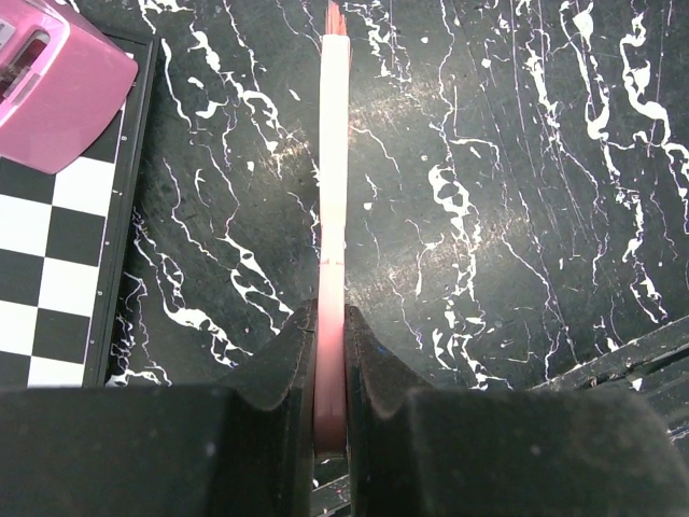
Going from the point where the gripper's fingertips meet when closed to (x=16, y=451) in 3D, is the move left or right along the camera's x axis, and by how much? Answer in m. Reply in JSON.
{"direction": "left", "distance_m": 0.021}

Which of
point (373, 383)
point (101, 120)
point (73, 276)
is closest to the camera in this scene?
point (373, 383)

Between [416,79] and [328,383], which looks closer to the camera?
[328,383]

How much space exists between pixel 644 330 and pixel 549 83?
219 mm

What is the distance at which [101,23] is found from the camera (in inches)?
11.06

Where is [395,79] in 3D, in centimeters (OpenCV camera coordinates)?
(4.3, -13.3, 30.5)

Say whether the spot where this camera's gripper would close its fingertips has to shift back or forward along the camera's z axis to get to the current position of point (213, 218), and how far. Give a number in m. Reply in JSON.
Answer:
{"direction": "forward", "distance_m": 0.159}

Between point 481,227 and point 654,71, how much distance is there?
0.584 ft

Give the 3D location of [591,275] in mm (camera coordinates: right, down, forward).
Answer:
(208, 11, 340)

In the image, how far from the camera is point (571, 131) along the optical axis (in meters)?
0.322

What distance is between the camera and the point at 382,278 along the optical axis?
326 millimetres

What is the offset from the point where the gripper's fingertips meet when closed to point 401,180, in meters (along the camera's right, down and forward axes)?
(0.050, -0.079, 0.167)

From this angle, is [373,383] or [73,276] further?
[73,276]

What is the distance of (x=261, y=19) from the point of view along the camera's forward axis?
29.2 cm

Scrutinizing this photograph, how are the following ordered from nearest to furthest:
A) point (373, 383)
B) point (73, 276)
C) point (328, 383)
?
point (373, 383) → point (328, 383) → point (73, 276)

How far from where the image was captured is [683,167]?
333mm

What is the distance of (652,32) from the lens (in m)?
0.316

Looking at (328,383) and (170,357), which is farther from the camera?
(170,357)

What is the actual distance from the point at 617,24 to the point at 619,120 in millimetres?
70

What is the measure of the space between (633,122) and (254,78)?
29.2cm

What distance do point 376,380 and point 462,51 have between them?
11.81 inches

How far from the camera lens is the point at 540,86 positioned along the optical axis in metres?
0.315

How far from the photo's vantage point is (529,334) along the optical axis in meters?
0.343

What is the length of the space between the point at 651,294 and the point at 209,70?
1.283ft

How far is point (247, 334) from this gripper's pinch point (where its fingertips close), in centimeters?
19.0

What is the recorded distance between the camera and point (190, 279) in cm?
31.4

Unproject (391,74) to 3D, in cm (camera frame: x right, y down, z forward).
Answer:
(4.0, -13.6, 30.5)
